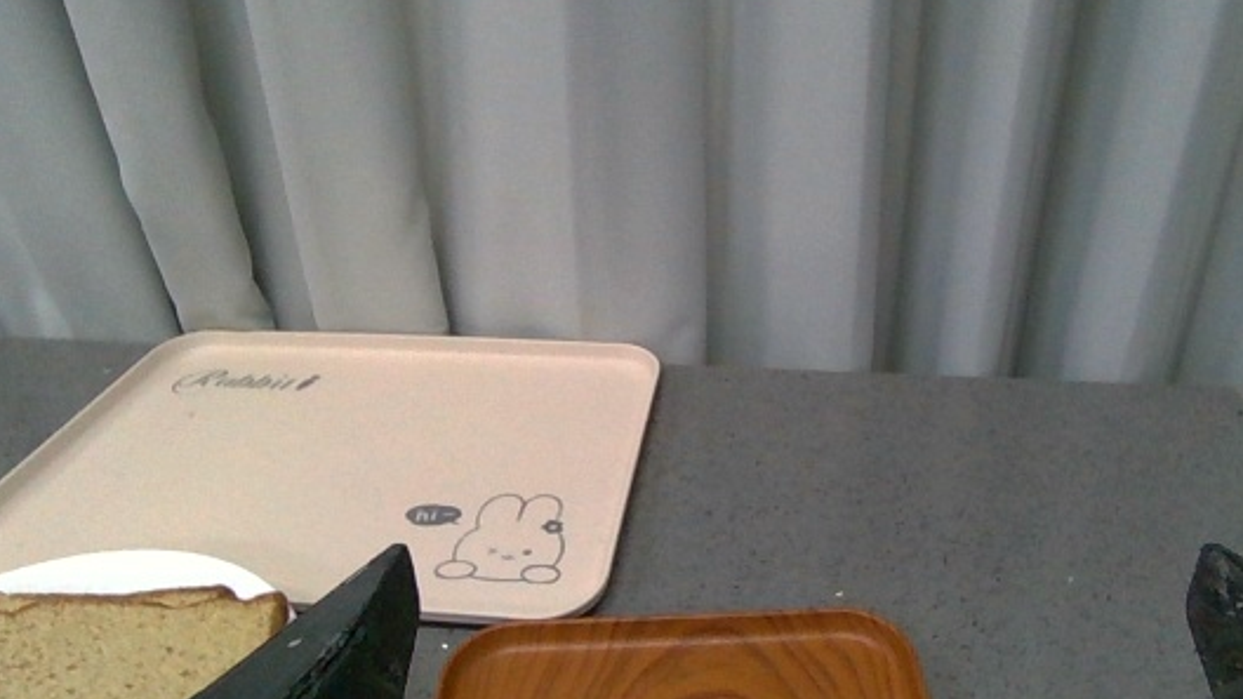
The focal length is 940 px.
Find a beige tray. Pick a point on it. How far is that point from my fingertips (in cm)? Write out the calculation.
Where the fingertips would meet: at (781, 568), depth ~ 10.0 cm
Beige tray: at (274, 453), depth ~ 59.4 cm
Ahead = object depth - fingertip depth = 59.4 - 10.0 = 49.4 cm
Right of the fingertips ~ -28.3 cm
Down from the fingertips ~ 3.8 cm
Straight-line distance = sqrt(ahead**2 + right**2 + down**2) = sqrt(49.4**2 + (-28.3)**2 + 3.8**2) = 57.1 cm
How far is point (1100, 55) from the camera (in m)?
0.593
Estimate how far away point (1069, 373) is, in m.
0.683
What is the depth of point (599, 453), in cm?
58.9
